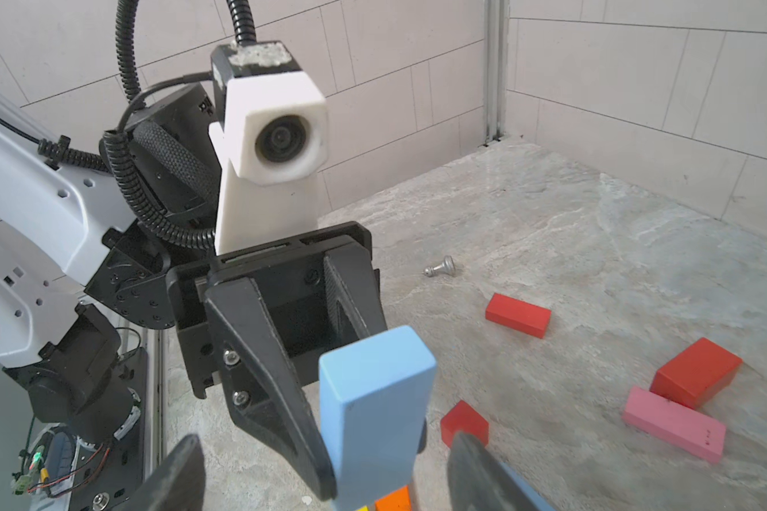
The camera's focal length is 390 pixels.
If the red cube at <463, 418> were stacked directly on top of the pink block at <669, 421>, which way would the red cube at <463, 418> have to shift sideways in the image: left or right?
right
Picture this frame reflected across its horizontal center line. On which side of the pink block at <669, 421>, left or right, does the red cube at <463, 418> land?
left
